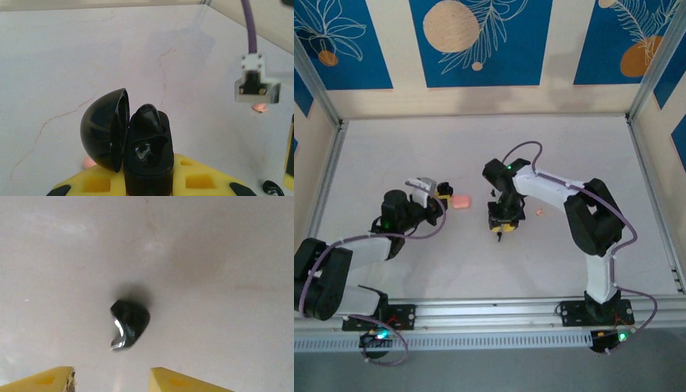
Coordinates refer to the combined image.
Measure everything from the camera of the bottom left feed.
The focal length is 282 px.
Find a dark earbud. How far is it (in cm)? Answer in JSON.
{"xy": [129, 321], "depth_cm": 10.9}
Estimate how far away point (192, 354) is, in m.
0.13
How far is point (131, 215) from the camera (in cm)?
9.4
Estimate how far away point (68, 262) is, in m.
0.11
